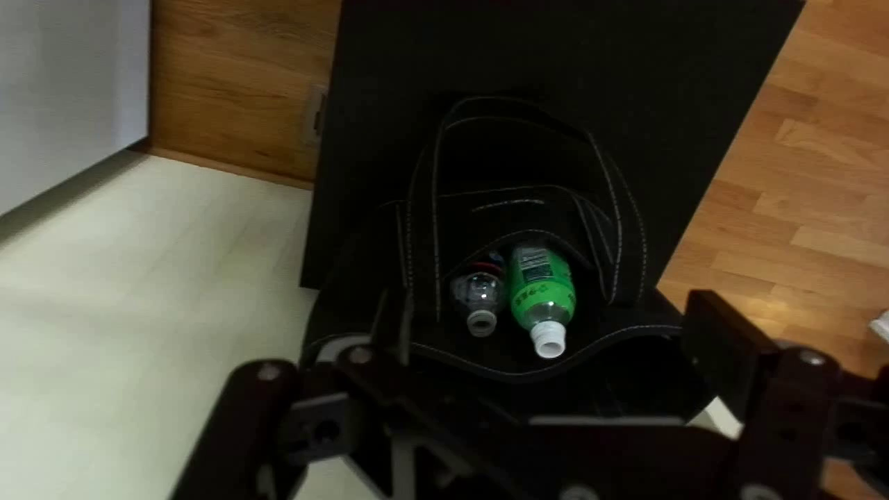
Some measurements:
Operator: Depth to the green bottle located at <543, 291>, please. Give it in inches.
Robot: Roughly 19.1 inches.
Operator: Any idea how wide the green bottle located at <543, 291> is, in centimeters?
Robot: 6.4 centimeters, roughly.
